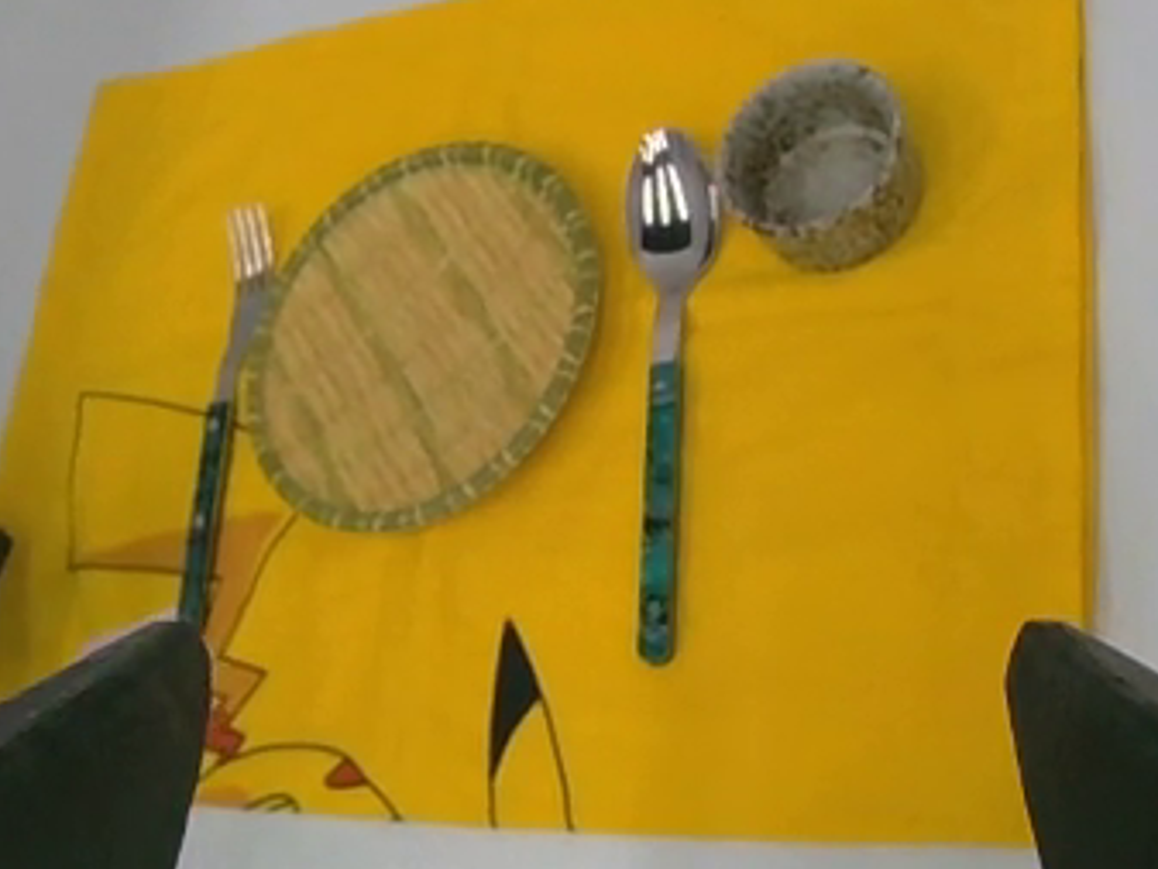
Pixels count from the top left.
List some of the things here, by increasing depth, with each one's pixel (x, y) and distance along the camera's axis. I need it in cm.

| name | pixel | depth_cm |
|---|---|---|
| gray cup | [819, 159] | 51.6 |
| silver spoon | [671, 194] | 52.7 |
| round woven plate | [431, 328] | 58.1 |
| silver fork | [249, 235] | 66.0 |

